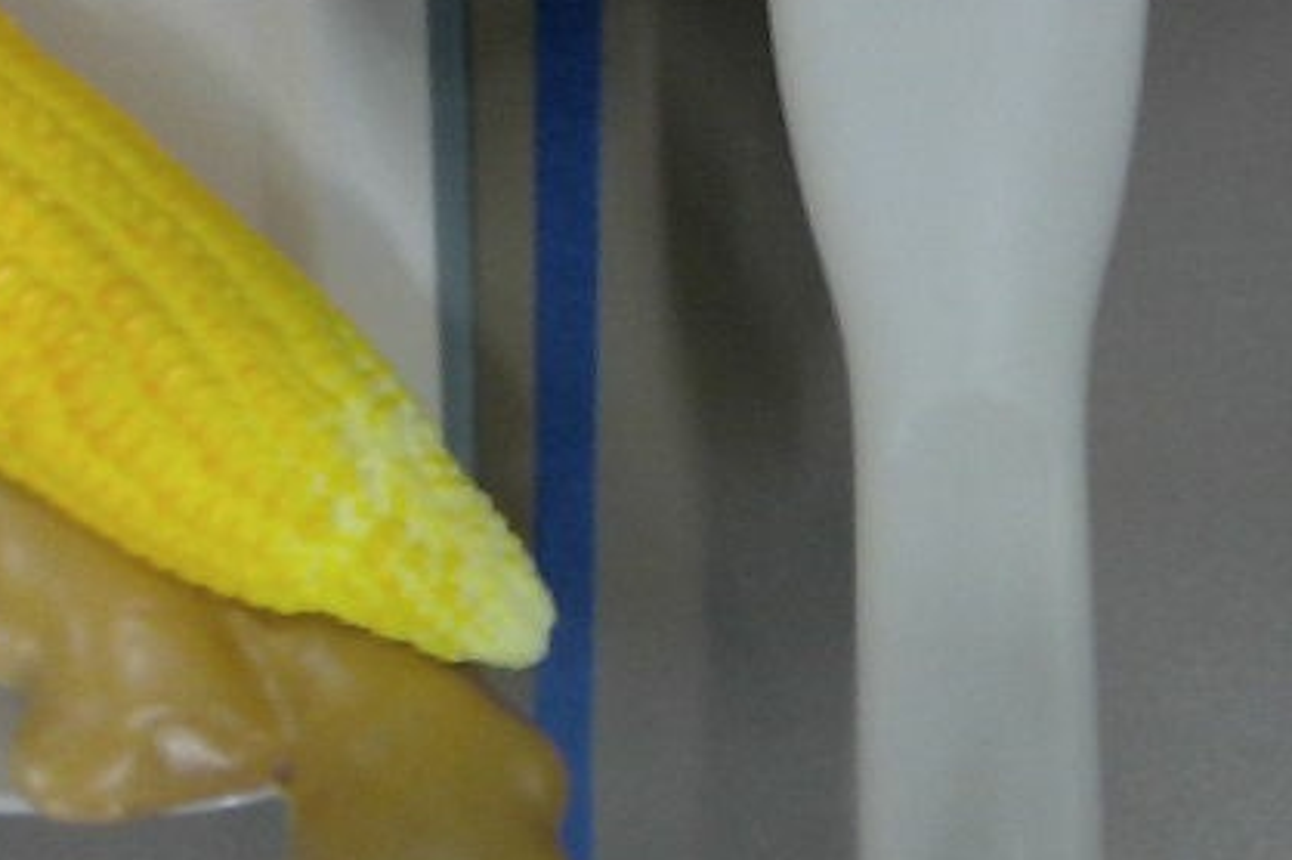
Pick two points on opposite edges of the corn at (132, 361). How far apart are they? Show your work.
Actual size: about 4.4 cm
Opposite edges: (28, 488), (247, 223)
Apparent size = sqrt((247 - 28)^2 + (488 - 223)^2) = 344 px
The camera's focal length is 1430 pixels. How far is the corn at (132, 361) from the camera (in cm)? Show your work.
Depth = focal length * actual size / apparent size = 1430 * 4.4 / 344 = 18.3 cm
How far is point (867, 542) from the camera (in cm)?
12.7
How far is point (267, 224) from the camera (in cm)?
22.2
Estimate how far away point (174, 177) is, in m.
0.187
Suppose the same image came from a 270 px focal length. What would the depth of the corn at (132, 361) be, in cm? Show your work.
Depth = focal length * actual size / apparent size = 270 * 4.4 / 344 = 3.5 cm
